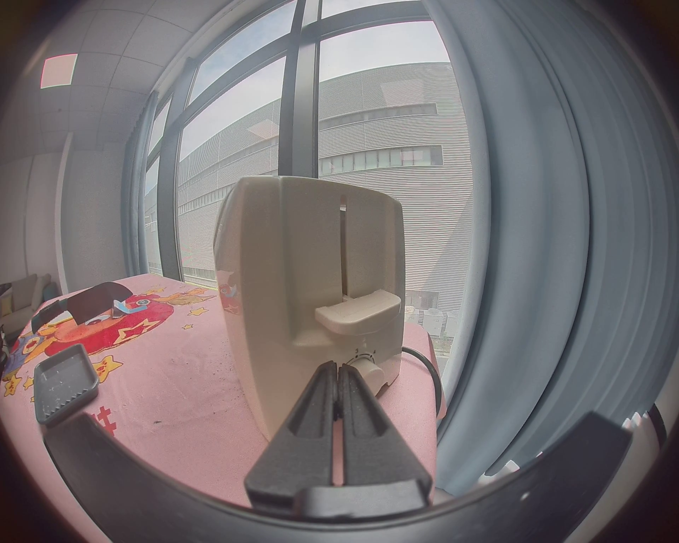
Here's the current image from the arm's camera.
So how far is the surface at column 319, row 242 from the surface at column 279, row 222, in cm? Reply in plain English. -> Somewhere around 2.3 cm.
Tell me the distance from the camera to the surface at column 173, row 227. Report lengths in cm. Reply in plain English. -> It's roughly 117.7 cm from the lens.
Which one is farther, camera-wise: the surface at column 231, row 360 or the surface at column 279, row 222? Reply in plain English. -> The surface at column 231, row 360 lies farther out.
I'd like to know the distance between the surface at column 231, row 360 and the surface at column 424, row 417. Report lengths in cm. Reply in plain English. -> Straight line: 19.7 cm.
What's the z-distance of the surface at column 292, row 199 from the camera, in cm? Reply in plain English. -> That's 8.1 cm.
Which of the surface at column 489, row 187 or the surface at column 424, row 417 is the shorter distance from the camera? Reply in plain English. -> The surface at column 424, row 417, I think.
